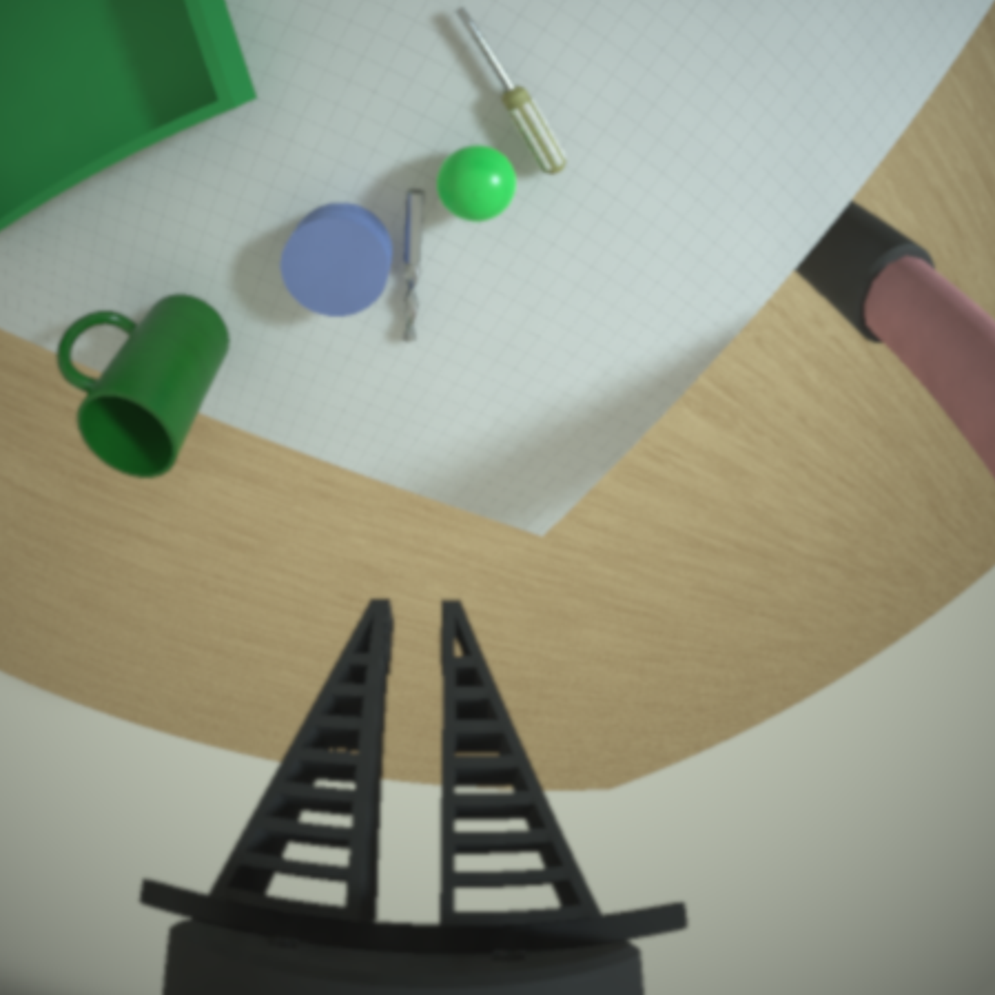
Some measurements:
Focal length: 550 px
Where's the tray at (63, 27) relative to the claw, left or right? With respect to the fingers, the tray is located on the left.
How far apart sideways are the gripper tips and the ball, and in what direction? Lining my fingers up with the ball takes a sideways move of 0.7 inches right.
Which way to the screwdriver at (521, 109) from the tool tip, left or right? For alignment with the screwdriver at (521, 109), the direction of travel is right.
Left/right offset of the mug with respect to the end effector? Seen from the wrist camera, the mug is offset from the fingertips by 6.4 inches left.
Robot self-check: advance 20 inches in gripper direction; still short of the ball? no
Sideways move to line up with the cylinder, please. The lateral offset of the cylinder from the gripper fingertips is 2.3 inches left.
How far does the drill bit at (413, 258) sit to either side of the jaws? Lining my fingers up with the drill bit at (413, 258) takes a sideways move of 0.7 inches left.
